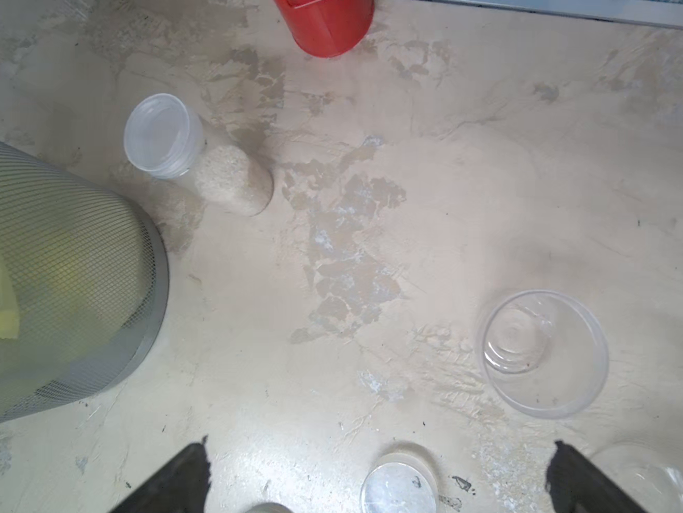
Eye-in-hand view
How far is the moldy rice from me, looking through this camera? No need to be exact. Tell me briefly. Around 300 mm.
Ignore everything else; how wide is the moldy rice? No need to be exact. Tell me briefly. Maybe 51 mm.
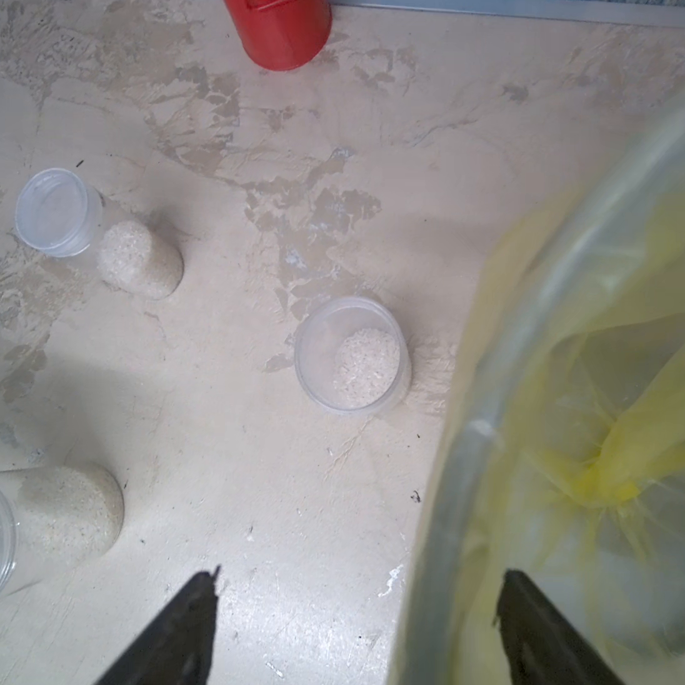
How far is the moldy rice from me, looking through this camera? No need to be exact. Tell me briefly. Around 245 mm.
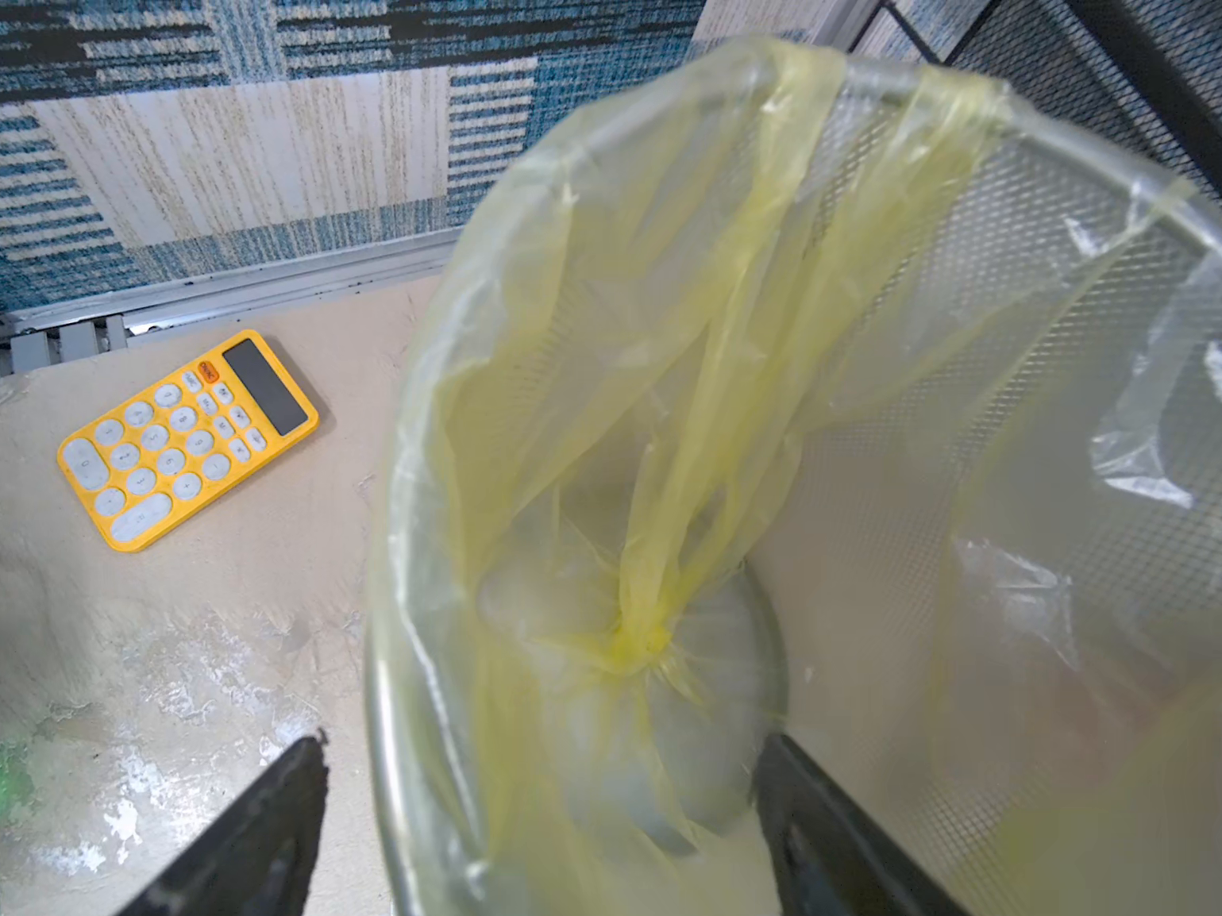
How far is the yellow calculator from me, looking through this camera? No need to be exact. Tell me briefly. Around 346 mm.
